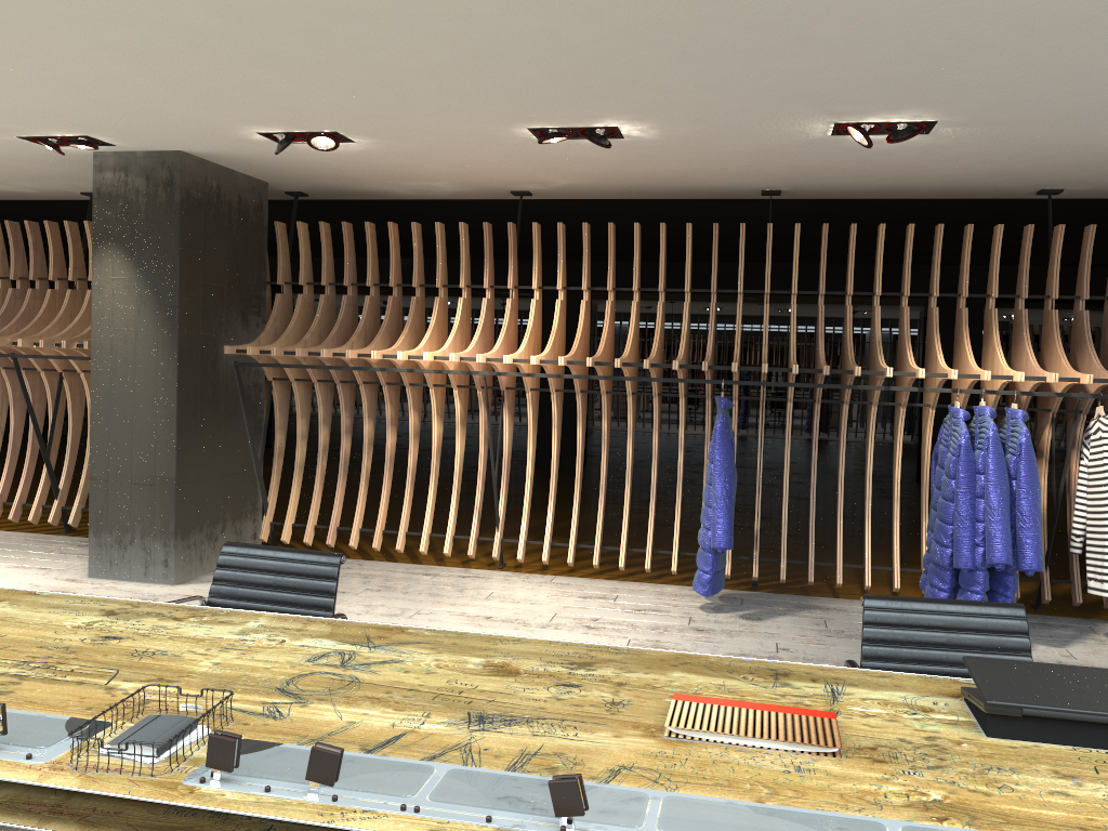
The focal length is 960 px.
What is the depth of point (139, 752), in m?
1.930
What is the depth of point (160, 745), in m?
1.930
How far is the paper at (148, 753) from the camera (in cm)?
193.2
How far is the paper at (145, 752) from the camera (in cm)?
193.2
